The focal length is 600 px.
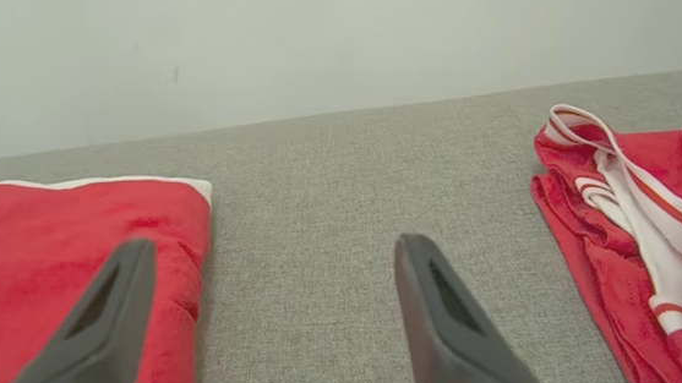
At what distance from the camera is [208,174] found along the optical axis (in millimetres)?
390

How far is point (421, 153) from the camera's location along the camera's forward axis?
38.4cm

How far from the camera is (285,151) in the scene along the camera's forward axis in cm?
41.0

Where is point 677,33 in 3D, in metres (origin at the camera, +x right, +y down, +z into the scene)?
(0.335, -0.157, 0.631)

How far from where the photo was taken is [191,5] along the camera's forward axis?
0.605 meters

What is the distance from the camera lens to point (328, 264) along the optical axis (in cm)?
29.2

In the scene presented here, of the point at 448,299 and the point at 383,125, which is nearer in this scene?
the point at 448,299

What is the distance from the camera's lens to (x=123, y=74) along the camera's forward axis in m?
0.635

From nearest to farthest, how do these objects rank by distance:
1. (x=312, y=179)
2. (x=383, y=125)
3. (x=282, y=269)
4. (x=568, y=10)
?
1. (x=282, y=269)
2. (x=312, y=179)
3. (x=383, y=125)
4. (x=568, y=10)

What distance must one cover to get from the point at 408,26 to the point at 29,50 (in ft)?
1.296

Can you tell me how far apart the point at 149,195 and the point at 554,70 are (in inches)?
19.09

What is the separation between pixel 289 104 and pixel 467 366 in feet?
1.936

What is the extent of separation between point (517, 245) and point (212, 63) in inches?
17.19

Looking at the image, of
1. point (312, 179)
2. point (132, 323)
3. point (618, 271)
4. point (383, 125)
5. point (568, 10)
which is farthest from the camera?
point (568, 10)

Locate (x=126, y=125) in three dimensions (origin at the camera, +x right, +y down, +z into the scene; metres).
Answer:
(-0.239, -0.074, 0.662)

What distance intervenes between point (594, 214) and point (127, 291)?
0.238m

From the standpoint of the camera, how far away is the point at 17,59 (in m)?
0.625

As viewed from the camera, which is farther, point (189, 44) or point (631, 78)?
point (189, 44)

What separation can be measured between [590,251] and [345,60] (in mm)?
422

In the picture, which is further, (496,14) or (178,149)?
(496,14)

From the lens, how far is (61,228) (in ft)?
0.897

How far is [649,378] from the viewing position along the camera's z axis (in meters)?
0.213

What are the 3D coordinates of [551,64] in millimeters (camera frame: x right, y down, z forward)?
(215, -130, 642)
